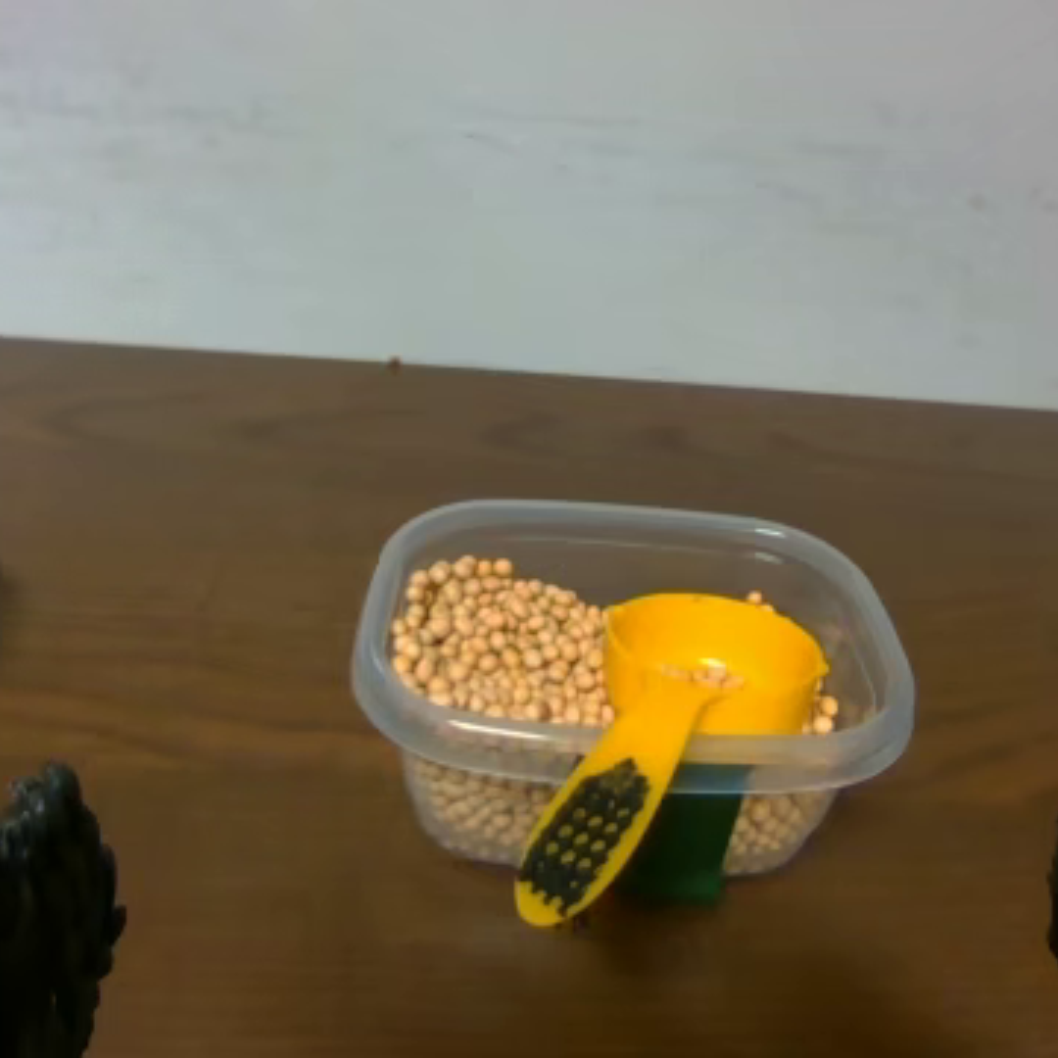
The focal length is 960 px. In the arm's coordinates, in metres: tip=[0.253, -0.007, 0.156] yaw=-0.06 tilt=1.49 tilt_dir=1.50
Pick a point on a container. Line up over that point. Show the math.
Container: pixel (621, 553)
Where the gripper would land: below the picture
Error right in the picture ≈ 0.028 m
Error up in the picture ≈ 0.217 m
Picture right, in the arm's axes = (cos(yaw), sin(yaw)) = (cos(-0.06), sin(-0.06)) = (0.998, -0.060)
Picture up, in the arm's axes = (-sin(yaw), cos(yaw)) = (0.060, 0.998)
Move = error right × picture right + error up × picture up = 0.028 × (0.998, -0.060) + 0.217 × (0.060, 0.998) = (0.041, 0.215) m
Target = tip + move = (0.253, -0.007) + (0.041, 0.215) = (0.294, 0.208) m
Distance to move = √(0.041² + 0.215²) = 0.219 m
Lined up before moving (within 0.02 m)? 0.219 ≥ 0.02, so no
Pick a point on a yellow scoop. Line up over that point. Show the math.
Yellow scoop: pixel (715, 662)
Where the gripper would land: below the picture
Error right in the picture ≈ 0.058 m
Error up in the picture ≈ 0.181 m
Picture right, in the arm's axes = (cos(yaw), sin(yaw)) = (cos(-0.06), sin(-0.06)) = (0.998, -0.060)
Picture up, in the arm's axes = (-sin(yaw), cos(yaw)) = (0.060, 0.998)
Move = error right × picture right + error up × picture up = 0.058 × (0.998, -0.060) + 0.181 × (0.060, 0.998) = (0.069, 0.177) m
Target = tip + move = (0.253, -0.007) + (0.069, 0.177) = (0.322, 0.170) m
Distance to move = √(0.069² + 0.177²) = 0.190 m
Lined up before moving (within 0.02 m)? 0.190 ≥ 0.02, so no
